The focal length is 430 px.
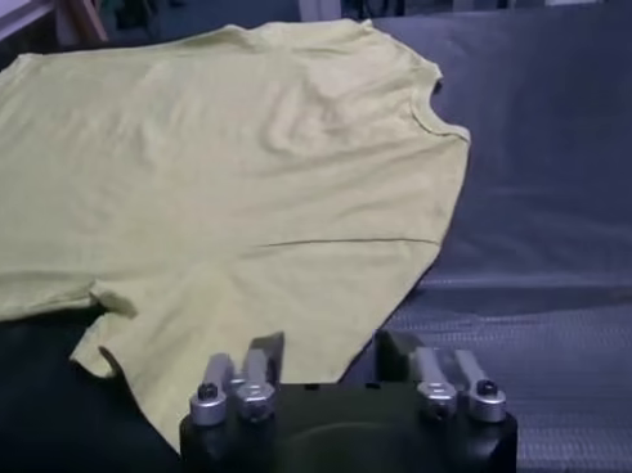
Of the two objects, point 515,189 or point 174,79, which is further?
point 174,79

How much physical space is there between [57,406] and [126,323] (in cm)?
5.4

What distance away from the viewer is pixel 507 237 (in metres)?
0.26

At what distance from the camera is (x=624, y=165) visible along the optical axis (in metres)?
0.30

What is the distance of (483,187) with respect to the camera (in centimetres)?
29.8

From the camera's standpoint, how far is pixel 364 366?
21.7 centimetres

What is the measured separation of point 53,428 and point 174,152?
23.2 cm

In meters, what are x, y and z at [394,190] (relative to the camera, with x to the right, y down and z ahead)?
(0.055, -0.032, 0.299)

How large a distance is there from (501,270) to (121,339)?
8.49 inches

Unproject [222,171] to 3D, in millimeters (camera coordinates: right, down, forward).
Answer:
(-75, -52, 341)

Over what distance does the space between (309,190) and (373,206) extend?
0.05 meters

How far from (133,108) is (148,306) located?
10.70 inches

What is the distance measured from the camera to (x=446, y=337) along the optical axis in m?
0.22

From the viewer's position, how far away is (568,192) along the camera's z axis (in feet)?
0.94

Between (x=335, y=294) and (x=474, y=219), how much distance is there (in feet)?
0.35

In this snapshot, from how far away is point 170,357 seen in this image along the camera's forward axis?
226 millimetres

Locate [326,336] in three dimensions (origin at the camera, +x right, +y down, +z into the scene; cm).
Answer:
(0.5, 5.3, 22.7)

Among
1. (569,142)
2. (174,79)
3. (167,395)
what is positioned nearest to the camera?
(167,395)

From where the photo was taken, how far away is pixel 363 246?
0.27 meters

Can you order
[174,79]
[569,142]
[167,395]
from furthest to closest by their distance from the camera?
1. [174,79]
2. [569,142]
3. [167,395]

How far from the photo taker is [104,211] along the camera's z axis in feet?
1.06

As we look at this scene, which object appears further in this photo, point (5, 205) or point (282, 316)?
point (5, 205)
